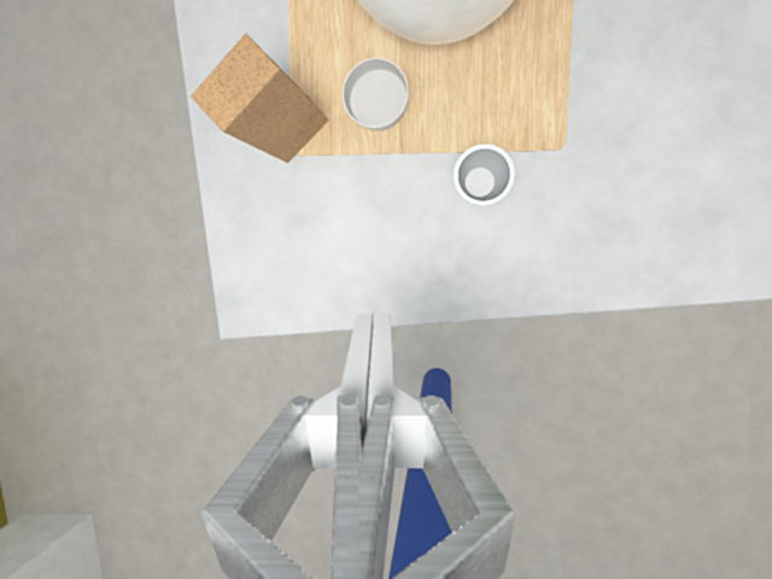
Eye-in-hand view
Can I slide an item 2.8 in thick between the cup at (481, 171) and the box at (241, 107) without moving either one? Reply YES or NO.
YES.
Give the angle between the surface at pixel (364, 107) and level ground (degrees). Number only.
0
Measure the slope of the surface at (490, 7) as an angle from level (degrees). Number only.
85
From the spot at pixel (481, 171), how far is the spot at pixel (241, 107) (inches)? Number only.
10.1
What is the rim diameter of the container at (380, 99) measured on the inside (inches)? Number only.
2.7
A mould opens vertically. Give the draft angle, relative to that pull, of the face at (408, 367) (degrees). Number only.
90
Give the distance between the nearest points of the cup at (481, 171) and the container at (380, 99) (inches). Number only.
3.2
